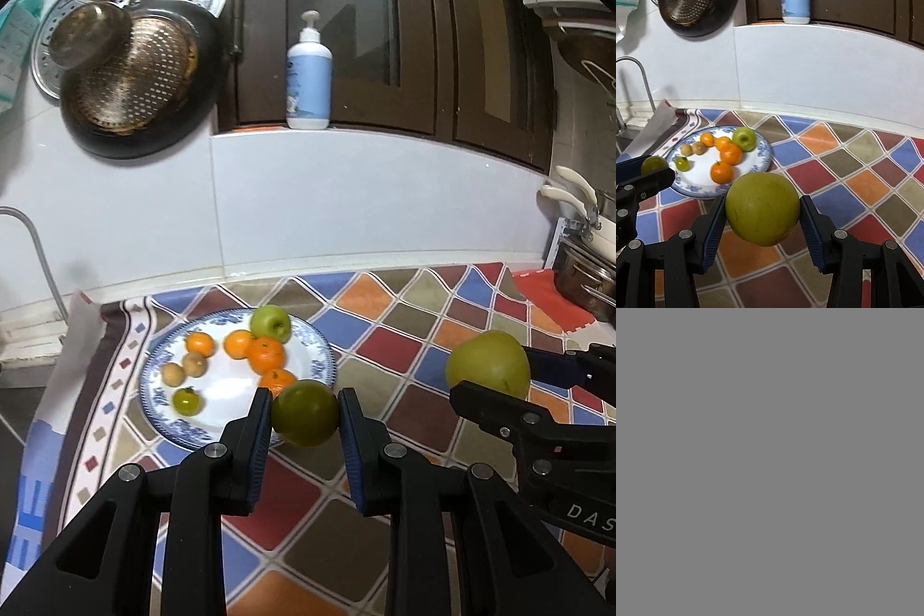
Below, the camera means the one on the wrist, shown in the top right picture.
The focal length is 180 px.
The image puts the plate @ <760, 160> at a depth of 33.2 cm.
A gripper closing on the large yellow-green fruit @ <762, 208> needs an opening of about 4.7 cm.
distance from the large yellow-green fruit @ <762, 208> to the plate @ <760, 160> is roughly 23.5 cm
